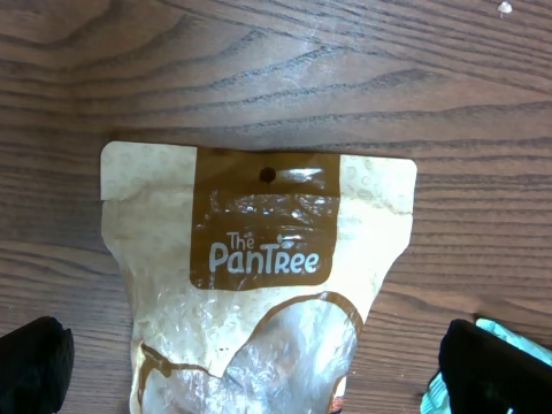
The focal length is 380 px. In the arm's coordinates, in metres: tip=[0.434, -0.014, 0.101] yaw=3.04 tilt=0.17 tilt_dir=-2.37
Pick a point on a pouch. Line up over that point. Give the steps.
Pouch: pixel (260, 230)
Where the gripper would land: (223, 225)
Error right in the image ≈ 0.017 m
Error up in the image ≈ -0.003 m
Image right, in the arm's axes = (cos(yaw), sin(yaw)) = (cos(3.04), sin(3.04)) = (-0.995, 0.101)
Image up, in the arm's axes = (-sin(yaw), cos(yaw)) = (-0.101, -0.995)
Move = error right × image right + error up × image up = 0.017 × (-0.995, 0.101) + (-0.003) × (-0.101, -0.995) = (-0.017, 0.005) m
Goal = tip + move = (0.434, -0.014) + (-0.017, 0.005) = (0.417, -0.009) m
Length of the move = √((-0.017)² + 0.005²) = 0.018 m
Already lined up (within 0.02 m)? 0.018 < 0.02, so yes
